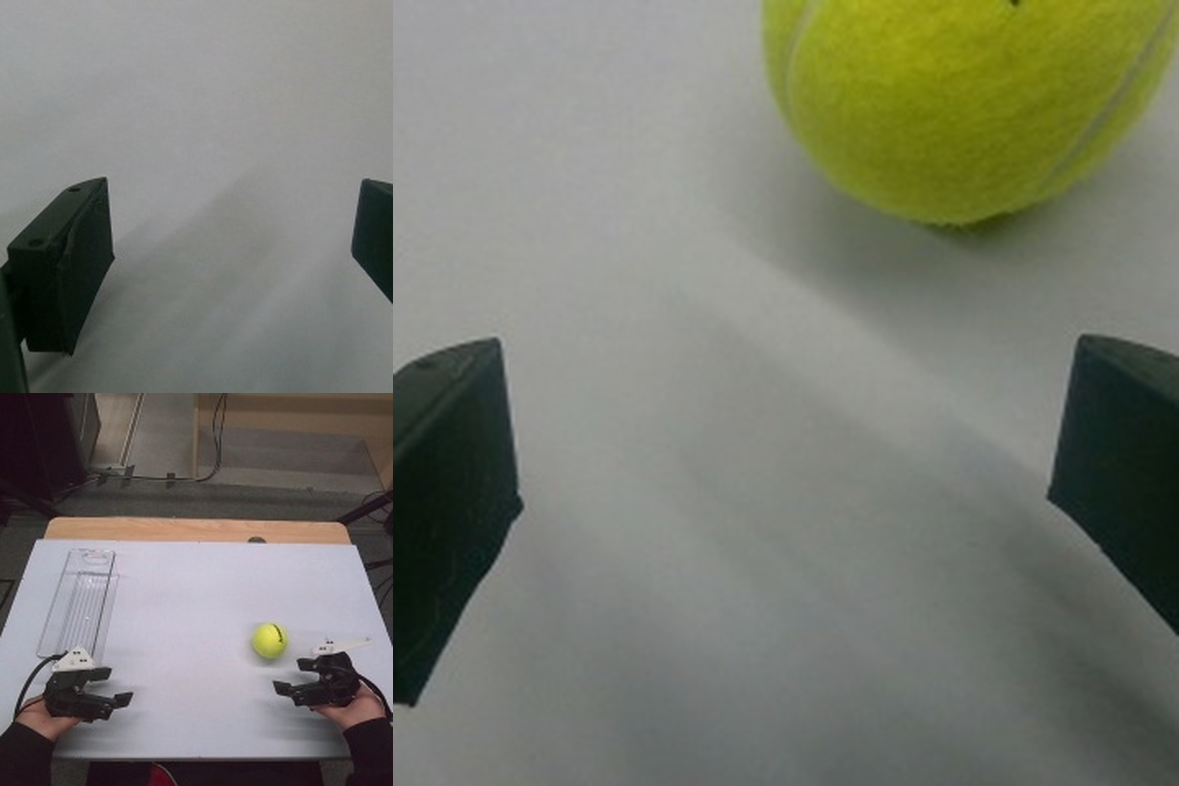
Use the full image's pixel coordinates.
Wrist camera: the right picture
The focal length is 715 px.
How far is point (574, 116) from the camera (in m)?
0.177
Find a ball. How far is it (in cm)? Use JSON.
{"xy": [971, 100], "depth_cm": 9.5}
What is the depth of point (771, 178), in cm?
15.5
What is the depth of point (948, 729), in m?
0.109
